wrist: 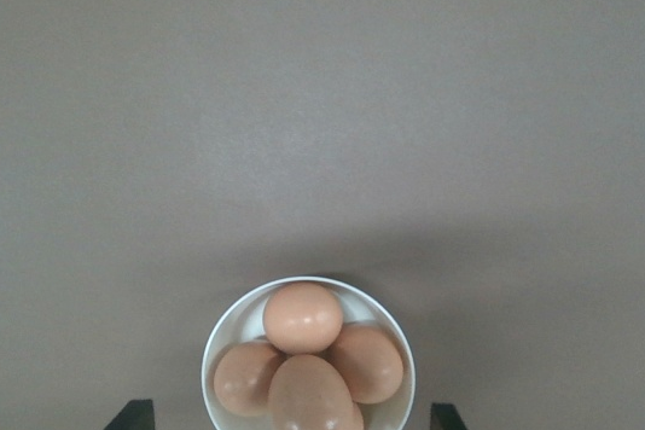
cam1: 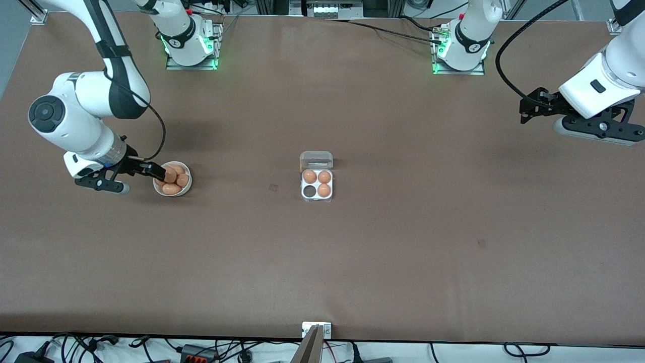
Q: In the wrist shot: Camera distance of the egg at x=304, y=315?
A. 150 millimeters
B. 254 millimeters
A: B
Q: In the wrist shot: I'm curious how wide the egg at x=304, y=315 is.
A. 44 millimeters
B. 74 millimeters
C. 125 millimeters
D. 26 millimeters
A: A
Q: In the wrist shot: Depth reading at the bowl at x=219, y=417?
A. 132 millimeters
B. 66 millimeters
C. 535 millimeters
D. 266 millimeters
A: D
